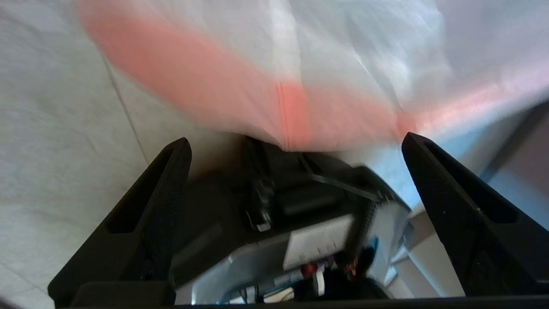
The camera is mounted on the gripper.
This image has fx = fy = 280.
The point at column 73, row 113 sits 39cm from the camera.
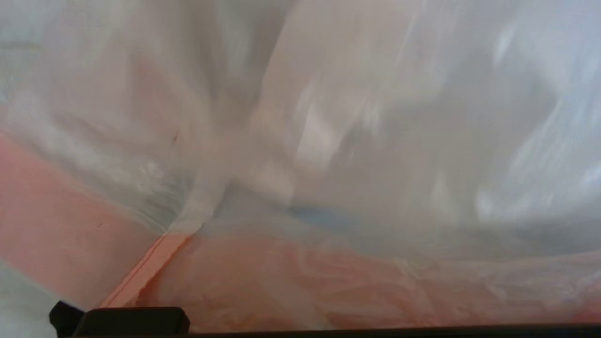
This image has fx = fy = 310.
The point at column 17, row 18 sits 27cm from the camera.
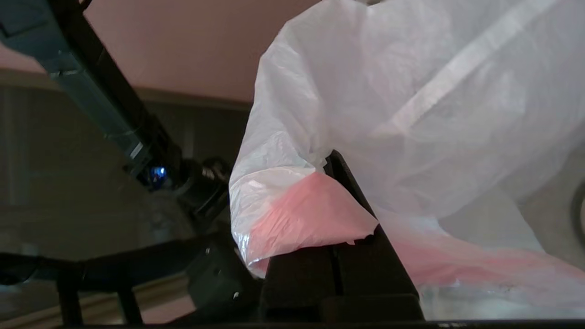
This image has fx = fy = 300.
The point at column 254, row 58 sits 82cm from the camera.
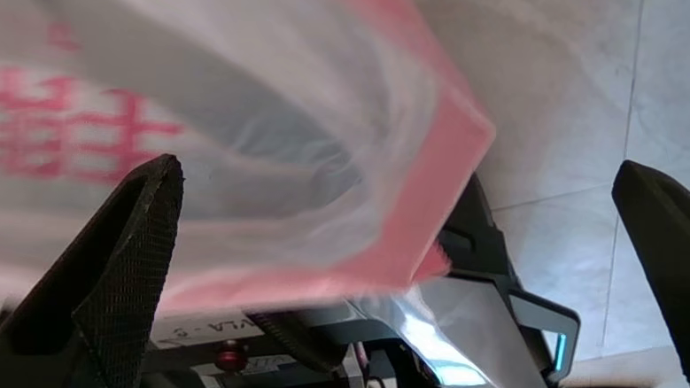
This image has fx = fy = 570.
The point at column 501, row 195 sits 69cm from the camera.
